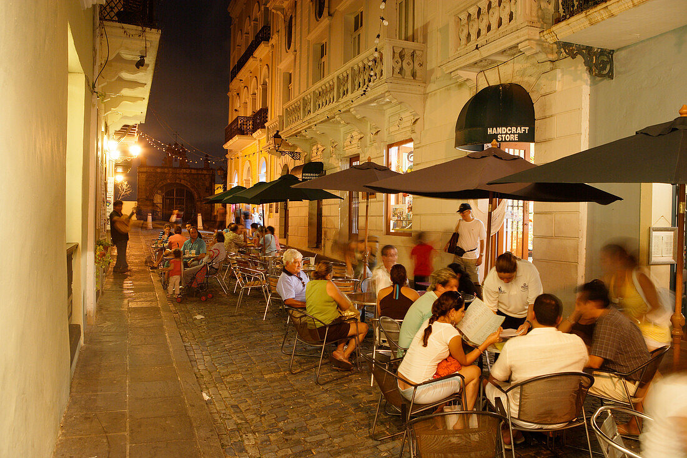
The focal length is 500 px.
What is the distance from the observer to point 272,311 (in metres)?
9.49

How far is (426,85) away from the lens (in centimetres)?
1212

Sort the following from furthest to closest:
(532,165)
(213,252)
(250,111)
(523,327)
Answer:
1. (250,111)
2. (213,252)
3. (532,165)
4. (523,327)

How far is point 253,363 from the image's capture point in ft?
20.8

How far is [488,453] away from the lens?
2881 millimetres

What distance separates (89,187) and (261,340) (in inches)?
139

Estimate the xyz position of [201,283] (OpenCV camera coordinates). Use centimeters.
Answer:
(-313, 120, 1113)

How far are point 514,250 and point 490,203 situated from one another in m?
4.38

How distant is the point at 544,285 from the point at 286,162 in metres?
15.7

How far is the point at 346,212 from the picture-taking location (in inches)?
663

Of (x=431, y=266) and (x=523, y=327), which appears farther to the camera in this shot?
(x=431, y=266)

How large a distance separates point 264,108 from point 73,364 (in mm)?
21231

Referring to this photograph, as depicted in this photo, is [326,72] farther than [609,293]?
Yes

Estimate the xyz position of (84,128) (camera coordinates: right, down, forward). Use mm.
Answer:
(-3411, -1322, 6637)

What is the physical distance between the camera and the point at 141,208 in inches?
2226

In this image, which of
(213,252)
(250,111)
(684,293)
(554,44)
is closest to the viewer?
(684,293)

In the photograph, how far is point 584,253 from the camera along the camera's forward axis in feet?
26.1

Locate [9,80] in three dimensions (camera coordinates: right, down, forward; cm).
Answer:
(-162, -72, 245)

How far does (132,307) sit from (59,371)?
553 centimetres

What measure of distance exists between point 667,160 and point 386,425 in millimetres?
3039

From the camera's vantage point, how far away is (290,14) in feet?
70.9

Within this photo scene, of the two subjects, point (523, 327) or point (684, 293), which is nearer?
point (523, 327)

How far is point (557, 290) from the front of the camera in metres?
8.27
